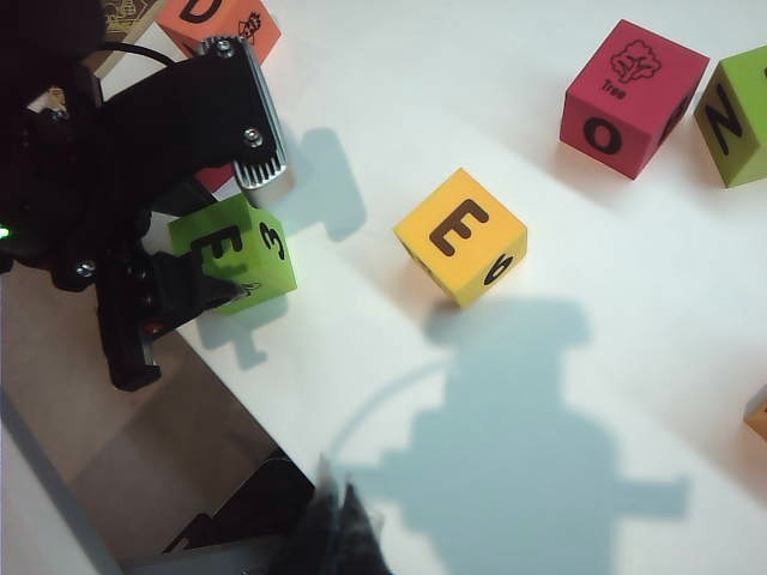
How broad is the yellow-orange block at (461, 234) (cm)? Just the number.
5.1
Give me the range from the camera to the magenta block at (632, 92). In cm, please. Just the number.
27.8
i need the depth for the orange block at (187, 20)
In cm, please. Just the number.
36.1
